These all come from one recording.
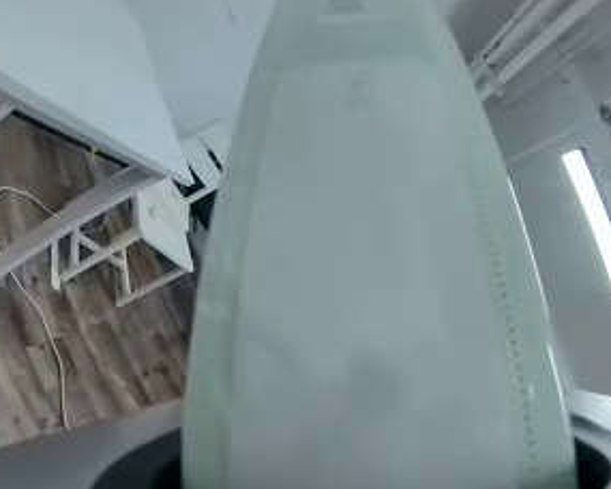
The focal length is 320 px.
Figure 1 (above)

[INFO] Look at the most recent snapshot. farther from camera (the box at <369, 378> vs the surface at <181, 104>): the surface at <181, 104>
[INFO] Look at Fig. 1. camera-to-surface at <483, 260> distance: 7 cm
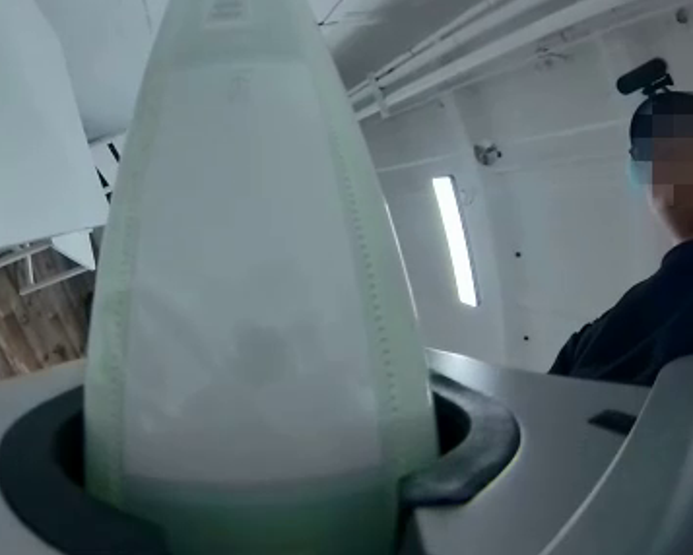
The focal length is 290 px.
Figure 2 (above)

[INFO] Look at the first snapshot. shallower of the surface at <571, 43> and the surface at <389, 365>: the surface at <389, 365>
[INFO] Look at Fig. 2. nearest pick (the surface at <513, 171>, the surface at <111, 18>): the surface at <111, 18>
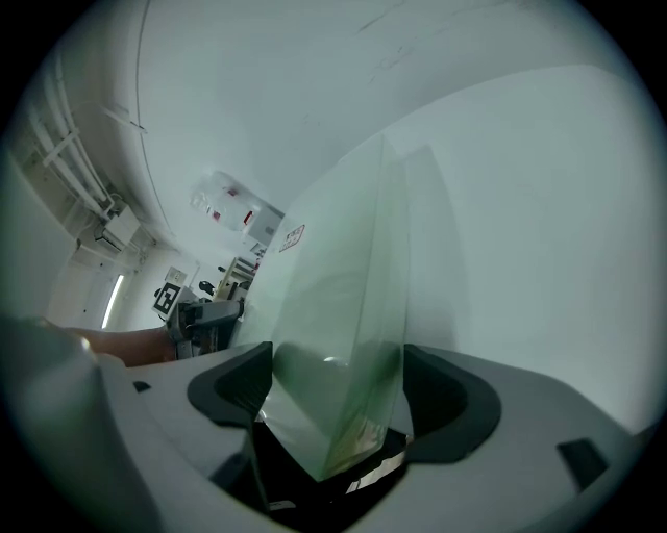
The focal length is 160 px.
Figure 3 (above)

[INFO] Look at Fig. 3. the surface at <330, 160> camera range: 69 cm
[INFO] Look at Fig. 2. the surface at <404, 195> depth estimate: 284 cm
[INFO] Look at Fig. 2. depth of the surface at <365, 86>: 178 cm
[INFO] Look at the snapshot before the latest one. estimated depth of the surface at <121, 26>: 60 cm
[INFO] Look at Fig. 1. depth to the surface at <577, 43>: 120 cm
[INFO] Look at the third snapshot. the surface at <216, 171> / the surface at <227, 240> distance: 111 cm
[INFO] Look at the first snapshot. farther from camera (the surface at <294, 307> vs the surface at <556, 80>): the surface at <556, 80>
